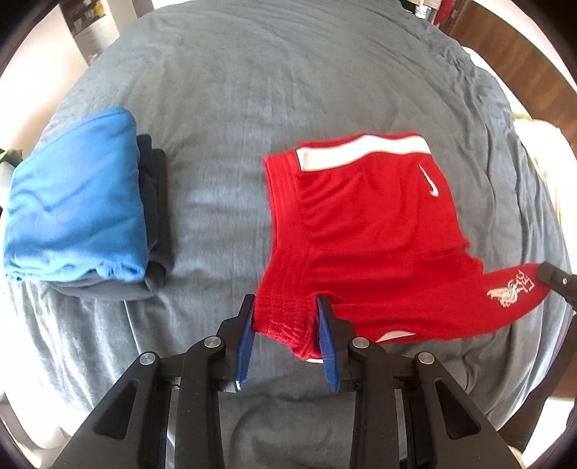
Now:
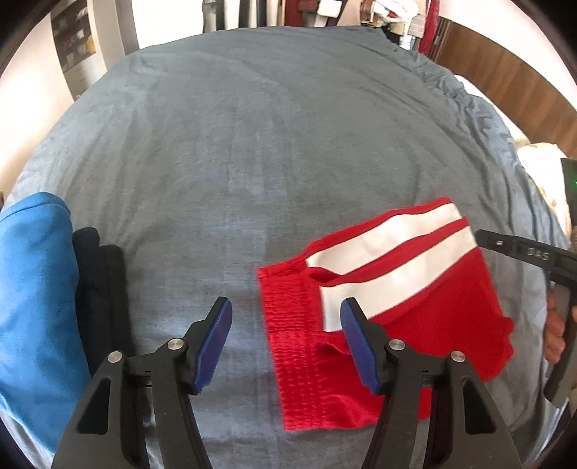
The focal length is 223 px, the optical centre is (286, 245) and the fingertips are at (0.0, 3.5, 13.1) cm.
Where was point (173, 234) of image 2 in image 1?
[206, 140]
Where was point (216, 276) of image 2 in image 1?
[236, 163]
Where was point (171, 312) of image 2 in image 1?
[201, 186]
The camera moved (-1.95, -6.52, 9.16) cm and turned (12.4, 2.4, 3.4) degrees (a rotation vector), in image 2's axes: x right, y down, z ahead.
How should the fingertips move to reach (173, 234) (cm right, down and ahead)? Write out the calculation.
In image 1: (206, 140)
Lens distortion: too large to triangulate
Depth: about 19.1 cm
Right of the camera: about -10.6 cm
Down from the camera: about -1.1 cm
From the fingertips = (right, down, depth) - fingertips = (-10.6, -1.1, 19.1) - (0.0, 3.5, 13.1) = (-10.6, -4.6, 6.0) cm
Between the fingers? no
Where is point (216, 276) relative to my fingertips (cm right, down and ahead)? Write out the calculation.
In image 1: (236, 163)
Lens distortion: too large to triangulate
Depth: about 17.8 cm
Right of the camera: about -5.8 cm
Down from the camera: about 2.6 cm
From the fingertips = (right, down, depth) - fingertips = (-5.8, 2.6, 17.8) - (0.0, 3.5, 13.1) = (-5.8, -0.9, 4.7) cm
Between the fingers? no
